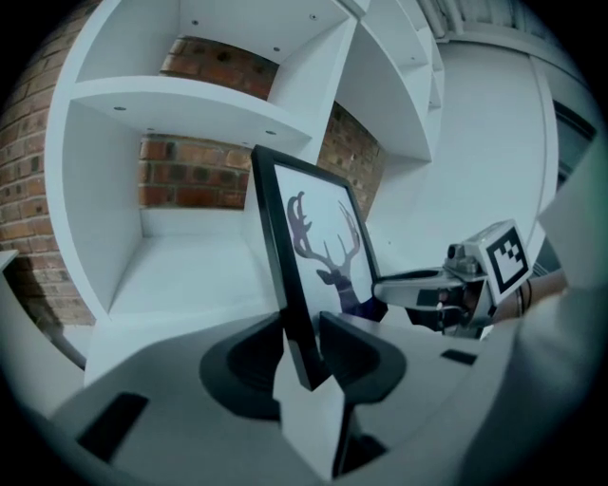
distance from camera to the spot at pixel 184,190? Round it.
31 cm
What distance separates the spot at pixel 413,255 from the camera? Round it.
62 cm
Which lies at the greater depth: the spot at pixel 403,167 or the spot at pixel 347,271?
the spot at pixel 403,167
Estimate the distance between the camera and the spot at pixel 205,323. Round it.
15 cm
